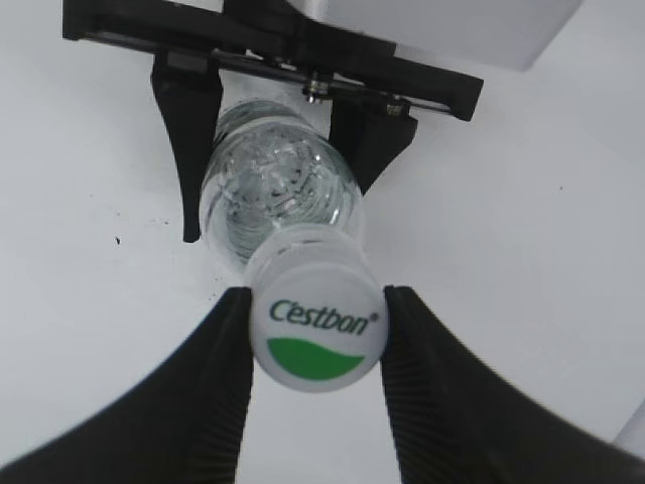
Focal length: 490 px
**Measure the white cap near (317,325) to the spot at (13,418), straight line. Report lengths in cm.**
25.6 centimetres.

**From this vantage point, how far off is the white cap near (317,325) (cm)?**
10.5 centimetres.

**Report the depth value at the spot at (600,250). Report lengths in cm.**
35.7 centimetres.

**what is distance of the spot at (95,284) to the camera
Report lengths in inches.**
10.6 inches.

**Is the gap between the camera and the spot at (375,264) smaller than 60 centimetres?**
Yes.

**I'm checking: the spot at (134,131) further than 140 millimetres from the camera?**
Yes.

